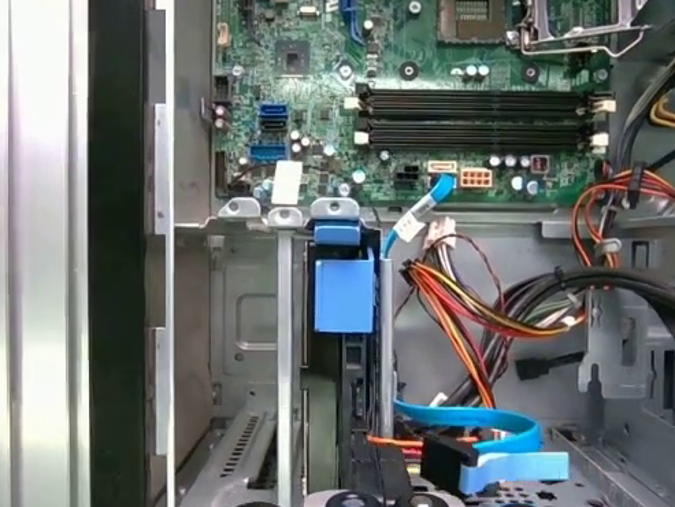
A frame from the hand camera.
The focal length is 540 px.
> What's the distance from my viewpoint to point (71,22)? A rough figure will do.
It's 35 cm away.
> What's the distance to point (612,341) from the camera position? A rough figure will do.
I'd say 29 cm.
> From the camera, how far is point (160,340)? A rough figure will do.
Point (160,340) sits about 19 cm away.
> Less than 80 cm from the camera: is that where point (388,67) is? Yes or no?
Yes
> Estimate the distance between the camera and point (303,196). A rough figure will do.
It's roughly 34 cm from the lens.
> distance point (160,340) and point (388,67)
A rough figure will do.
Roughly 23 cm in a straight line.
> Give me the difference in range between point (577,391) and point (534,436), the first being farther. A rough figure will do.
17 cm, approximately.
